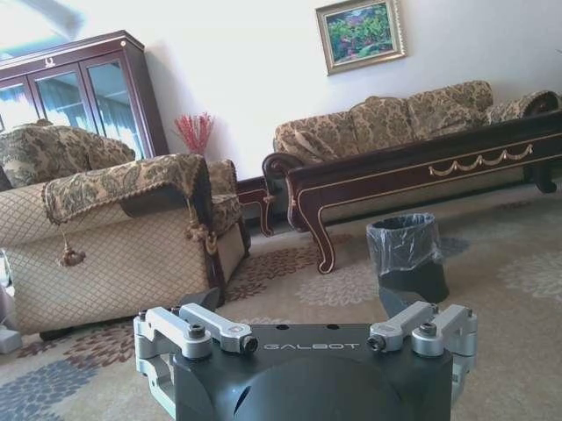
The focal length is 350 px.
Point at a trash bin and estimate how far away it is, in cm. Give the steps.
Position in the image: (407, 258)
Endpoints: (374, 266), (441, 255)
Size in pixels = sqrt((441 - 374)**2 + (266 - 255)**2) = 68 px
Real size ~ 20.1 cm
Distance from the camera = focal length * real size / size in pixels = 350 * 20.1 / 68 = 103.5 cm
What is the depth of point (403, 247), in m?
1.059
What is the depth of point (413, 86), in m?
3.465
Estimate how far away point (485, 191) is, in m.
2.686
